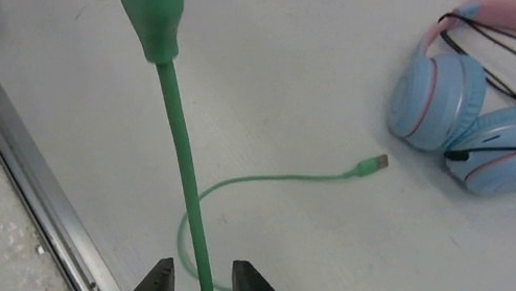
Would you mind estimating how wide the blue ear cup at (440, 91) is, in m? Approx. 0.070 m.
